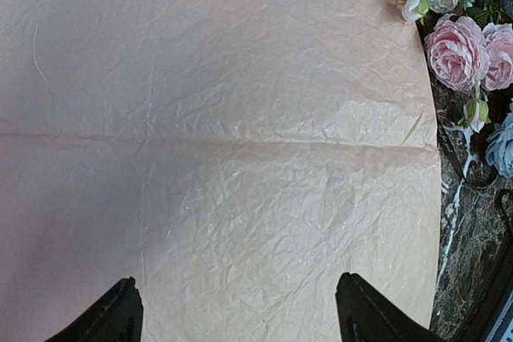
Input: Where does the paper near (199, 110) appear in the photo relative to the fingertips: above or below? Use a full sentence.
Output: In the photo, the paper near (199, 110) is above the fingertips.
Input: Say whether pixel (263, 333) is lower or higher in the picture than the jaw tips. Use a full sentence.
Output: In the picture, pixel (263, 333) appears lower than the jaw tips.
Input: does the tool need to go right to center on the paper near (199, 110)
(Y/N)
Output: N.
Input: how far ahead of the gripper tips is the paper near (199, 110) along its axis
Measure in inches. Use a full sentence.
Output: Measured along the approach axis, the fingertips are short of the paper near (199, 110) by 6.7 inches.
